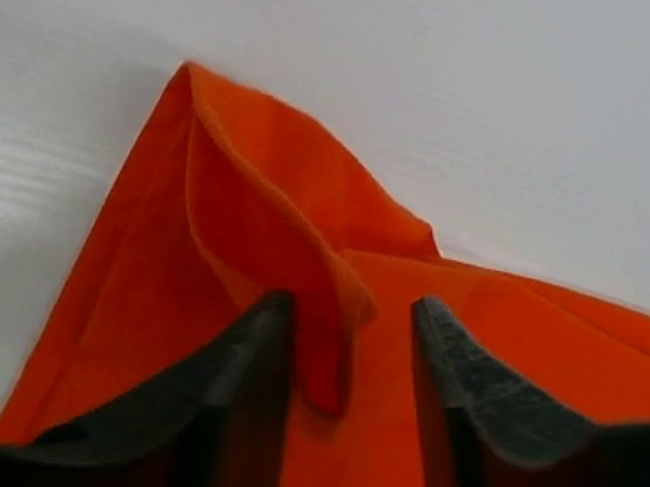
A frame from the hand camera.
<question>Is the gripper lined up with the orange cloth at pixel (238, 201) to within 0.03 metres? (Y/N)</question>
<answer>N</answer>
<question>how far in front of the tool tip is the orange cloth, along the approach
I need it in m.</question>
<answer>approx. 0.063 metres</answer>
